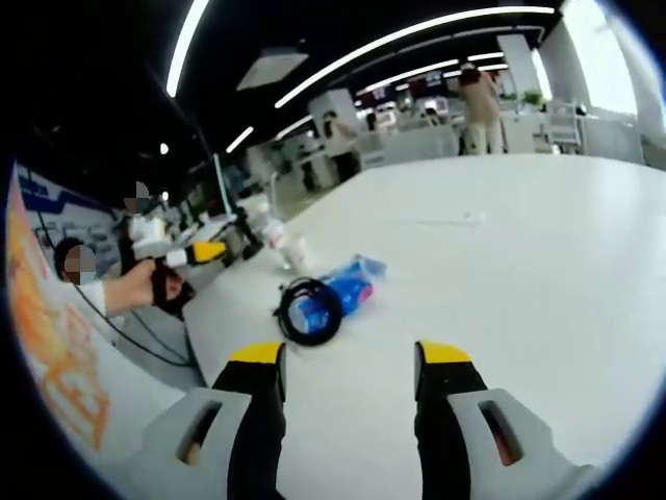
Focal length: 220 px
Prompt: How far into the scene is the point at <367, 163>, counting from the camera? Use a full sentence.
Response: Judging by eye, the point at <367, 163> is 3.094 meters from the camera.

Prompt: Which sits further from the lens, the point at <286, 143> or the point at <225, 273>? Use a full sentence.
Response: Between the point at <225, 273> and the point at <286, 143>, the one lying at greater depth is the point at <286, 143>.

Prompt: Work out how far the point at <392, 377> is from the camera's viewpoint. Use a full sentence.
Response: Judging by eye, the point at <392, 377> is 0.225 meters from the camera.

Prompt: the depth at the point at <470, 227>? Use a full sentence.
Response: The camera depth at the point at <470, 227> is 0.415 meters.

